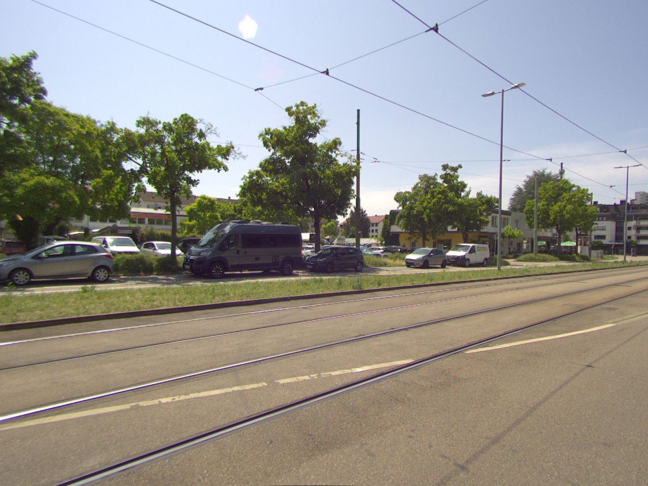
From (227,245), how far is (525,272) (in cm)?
1605

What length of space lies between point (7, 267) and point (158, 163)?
7.31 meters

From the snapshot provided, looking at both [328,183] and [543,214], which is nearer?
[328,183]

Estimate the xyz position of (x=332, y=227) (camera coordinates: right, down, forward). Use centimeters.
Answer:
(131, -234, 6149)

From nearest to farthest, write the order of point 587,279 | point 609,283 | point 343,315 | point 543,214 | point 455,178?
point 343,315, point 609,283, point 587,279, point 455,178, point 543,214

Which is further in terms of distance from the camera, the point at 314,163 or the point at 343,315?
the point at 314,163

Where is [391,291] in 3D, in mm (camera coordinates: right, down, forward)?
(2171, 1494, 12826)

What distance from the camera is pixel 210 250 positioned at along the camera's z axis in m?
17.6

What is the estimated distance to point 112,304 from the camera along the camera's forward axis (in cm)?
785

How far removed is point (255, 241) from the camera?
1955cm

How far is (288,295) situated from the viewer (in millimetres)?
10608

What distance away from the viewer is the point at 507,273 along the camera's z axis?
20410 mm

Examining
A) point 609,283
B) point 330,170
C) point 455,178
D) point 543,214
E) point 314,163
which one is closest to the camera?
point 609,283

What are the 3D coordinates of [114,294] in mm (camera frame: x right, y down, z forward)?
(-4695, 1103, 8823)

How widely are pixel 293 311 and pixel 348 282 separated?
15.9ft

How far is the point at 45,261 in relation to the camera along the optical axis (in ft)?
45.1

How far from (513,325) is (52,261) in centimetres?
1467

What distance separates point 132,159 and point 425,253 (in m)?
20.8

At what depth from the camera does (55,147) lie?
1326 inches

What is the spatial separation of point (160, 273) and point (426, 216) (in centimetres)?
2936

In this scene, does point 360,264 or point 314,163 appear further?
point 314,163

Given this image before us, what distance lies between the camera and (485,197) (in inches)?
1630

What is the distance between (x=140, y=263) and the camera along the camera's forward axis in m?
18.3
